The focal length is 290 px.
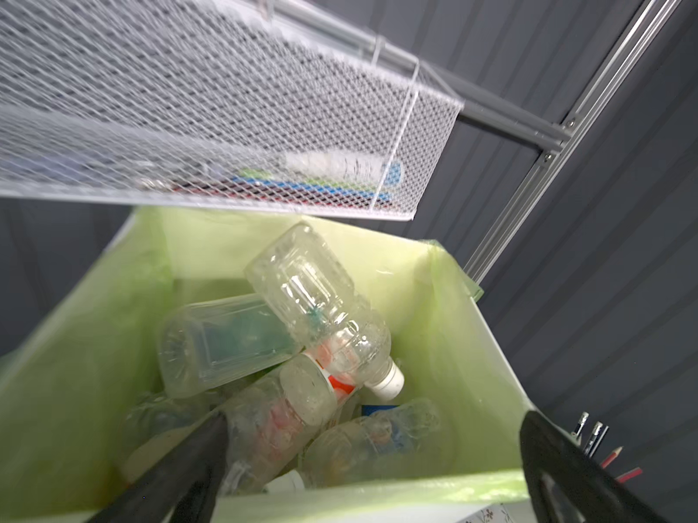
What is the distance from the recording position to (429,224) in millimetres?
520

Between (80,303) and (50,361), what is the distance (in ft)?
0.09

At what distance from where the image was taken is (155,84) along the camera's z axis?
8.06 inches

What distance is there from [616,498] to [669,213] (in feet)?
1.82

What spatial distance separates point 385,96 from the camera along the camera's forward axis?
0.20m

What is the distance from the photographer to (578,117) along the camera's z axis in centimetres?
46.9

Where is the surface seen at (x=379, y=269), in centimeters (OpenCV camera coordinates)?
(3.5, 0.9, 32.2)

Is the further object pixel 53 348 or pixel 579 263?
pixel 579 263

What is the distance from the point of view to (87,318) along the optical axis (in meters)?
0.17

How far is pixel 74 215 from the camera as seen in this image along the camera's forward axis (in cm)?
29.5

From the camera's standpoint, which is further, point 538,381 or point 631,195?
point 538,381

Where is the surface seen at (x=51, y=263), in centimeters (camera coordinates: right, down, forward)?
(-29.0, 0.2, 31.5)

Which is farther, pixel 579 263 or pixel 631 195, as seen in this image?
pixel 579 263

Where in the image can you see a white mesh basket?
(225, 113)

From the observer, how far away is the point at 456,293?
0.28m

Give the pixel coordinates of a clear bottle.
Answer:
(316, 307)

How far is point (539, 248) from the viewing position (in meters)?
0.57

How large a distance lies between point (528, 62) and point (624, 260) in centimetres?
33.3

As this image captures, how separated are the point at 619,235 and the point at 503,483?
0.49 meters

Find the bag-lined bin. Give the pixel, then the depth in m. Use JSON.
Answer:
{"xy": [452, 344], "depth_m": 0.273}
